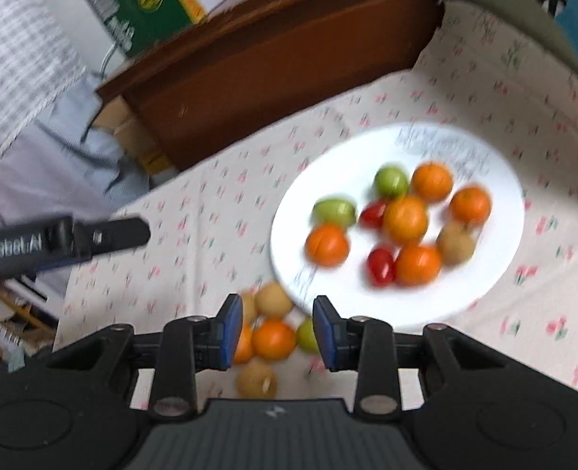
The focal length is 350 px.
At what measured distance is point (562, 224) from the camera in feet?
0.653

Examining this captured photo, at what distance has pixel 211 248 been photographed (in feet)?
1.129

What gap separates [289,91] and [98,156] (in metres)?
0.412

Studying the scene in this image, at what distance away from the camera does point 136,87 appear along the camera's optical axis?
1.367ft

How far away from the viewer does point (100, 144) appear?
0.606 meters

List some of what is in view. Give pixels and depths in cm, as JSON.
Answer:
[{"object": "plate", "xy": [501, 243], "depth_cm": 20.6}, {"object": "orange", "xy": [273, 338], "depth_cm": 22.4}]

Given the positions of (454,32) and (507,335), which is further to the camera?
(454,32)

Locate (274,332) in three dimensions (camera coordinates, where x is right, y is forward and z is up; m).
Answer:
(-0.010, 0.226, -0.064)

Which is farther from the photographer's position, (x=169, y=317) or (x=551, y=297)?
(x=169, y=317)

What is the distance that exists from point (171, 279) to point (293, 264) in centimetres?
14.1

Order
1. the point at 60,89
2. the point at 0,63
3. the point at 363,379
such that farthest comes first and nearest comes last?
the point at 60,89
the point at 0,63
the point at 363,379

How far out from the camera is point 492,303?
194 millimetres

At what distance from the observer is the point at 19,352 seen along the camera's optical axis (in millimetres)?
660

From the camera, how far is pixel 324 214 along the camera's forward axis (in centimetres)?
27.9

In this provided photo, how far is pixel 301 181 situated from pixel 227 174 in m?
0.122

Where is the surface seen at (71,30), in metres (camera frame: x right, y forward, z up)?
(-0.544, 0.646, 0.508)

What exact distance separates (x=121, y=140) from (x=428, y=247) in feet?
2.018

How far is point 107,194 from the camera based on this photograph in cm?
65.0
